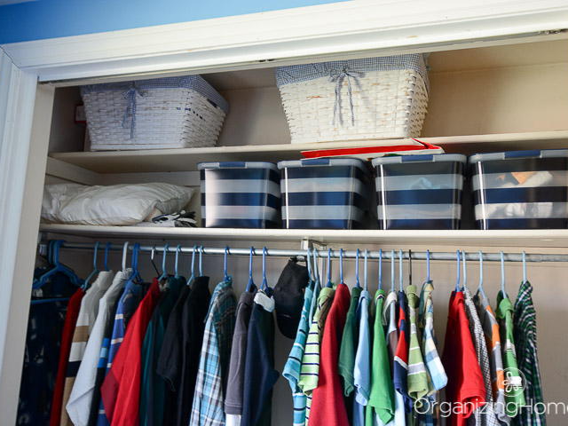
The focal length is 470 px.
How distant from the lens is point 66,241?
1.96 m

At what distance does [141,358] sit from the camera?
1562 millimetres

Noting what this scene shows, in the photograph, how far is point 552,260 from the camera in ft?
4.77

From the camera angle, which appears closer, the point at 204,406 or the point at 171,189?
the point at 204,406

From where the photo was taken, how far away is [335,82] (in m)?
1.59

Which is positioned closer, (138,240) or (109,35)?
(109,35)

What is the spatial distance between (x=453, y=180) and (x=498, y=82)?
67 centimetres

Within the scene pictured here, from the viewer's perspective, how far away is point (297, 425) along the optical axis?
138cm

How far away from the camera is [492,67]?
1.85 meters

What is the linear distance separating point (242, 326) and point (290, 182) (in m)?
0.50

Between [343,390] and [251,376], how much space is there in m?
0.28

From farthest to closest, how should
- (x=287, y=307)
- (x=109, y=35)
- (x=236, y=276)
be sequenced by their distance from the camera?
1. (x=236, y=276)
2. (x=287, y=307)
3. (x=109, y=35)

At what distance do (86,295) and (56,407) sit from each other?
0.39 meters

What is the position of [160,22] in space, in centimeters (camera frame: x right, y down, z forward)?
(-33, -51, 127)

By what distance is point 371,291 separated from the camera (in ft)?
6.21

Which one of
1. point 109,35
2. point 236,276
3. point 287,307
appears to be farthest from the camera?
point 236,276

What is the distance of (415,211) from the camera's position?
1.45 m

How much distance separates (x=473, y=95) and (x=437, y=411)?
1.21 m

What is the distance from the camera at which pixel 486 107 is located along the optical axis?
72.3 inches

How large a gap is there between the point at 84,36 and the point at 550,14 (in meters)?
1.19

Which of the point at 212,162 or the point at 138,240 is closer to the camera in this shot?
the point at 212,162

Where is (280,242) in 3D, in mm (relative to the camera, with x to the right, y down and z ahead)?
(-13, 129, 2025)

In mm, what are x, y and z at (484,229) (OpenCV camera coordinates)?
(609, 50, 1403)
